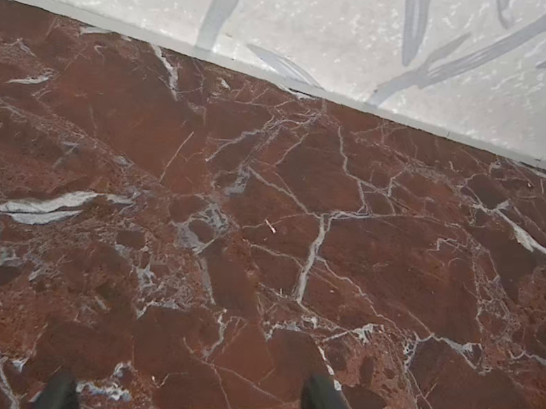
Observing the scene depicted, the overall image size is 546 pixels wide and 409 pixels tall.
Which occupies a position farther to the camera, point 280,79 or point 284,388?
point 280,79

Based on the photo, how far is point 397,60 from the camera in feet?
1.68

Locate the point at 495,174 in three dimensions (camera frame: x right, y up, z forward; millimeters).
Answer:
(232, 35, 554)

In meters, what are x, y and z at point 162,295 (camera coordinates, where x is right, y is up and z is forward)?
(-0.076, -0.056, 0.317)

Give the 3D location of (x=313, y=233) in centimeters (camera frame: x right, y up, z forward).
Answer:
(3.0, -2.0, 40.3)

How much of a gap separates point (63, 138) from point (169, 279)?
0.13 metres

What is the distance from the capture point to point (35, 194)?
306 mm

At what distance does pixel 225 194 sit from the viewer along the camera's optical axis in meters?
0.38

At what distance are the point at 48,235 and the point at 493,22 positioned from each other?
44.6 cm

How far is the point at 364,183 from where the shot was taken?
45.8 centimetres

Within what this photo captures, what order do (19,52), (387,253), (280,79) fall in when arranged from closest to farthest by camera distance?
(19,52) → (387,253) → (280,79)

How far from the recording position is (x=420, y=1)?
0.46 meters

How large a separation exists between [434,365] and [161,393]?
8.27 inches

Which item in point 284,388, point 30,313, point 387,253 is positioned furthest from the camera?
point 387,253

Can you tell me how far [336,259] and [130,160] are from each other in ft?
0.59

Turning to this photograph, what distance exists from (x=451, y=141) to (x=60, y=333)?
1.457ft

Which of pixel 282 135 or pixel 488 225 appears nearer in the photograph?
pixel 282 135

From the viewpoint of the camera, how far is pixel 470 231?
19.25 inches

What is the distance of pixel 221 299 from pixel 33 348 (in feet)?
0.41

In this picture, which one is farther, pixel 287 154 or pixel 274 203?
pixel 287 154

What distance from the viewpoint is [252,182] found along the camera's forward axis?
398 mm

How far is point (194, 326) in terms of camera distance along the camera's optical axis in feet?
1.04

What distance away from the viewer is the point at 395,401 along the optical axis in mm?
363
